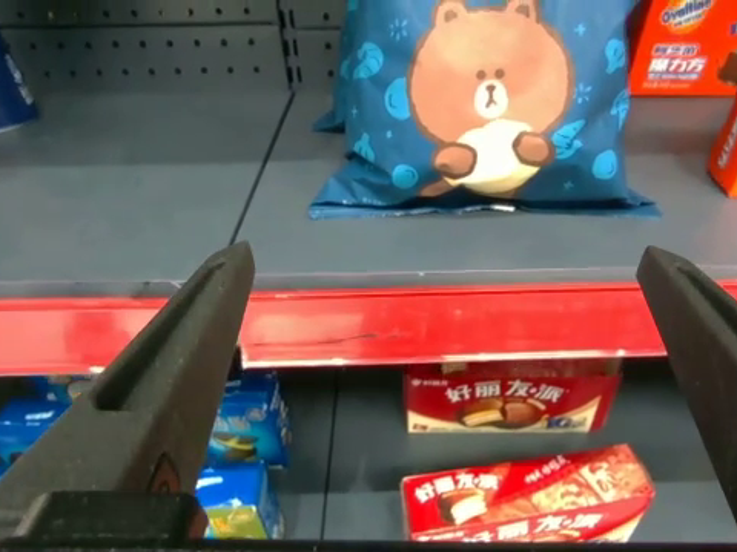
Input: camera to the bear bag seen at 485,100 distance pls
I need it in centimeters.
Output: 26.1 centimetres.
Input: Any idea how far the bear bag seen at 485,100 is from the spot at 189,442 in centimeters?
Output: 22.9 centimetres.
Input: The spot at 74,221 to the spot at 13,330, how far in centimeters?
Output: 8.0 centimetres.
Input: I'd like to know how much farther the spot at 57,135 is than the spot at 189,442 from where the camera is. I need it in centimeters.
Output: 35.4 centimetres.
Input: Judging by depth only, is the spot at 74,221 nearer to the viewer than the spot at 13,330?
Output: No.
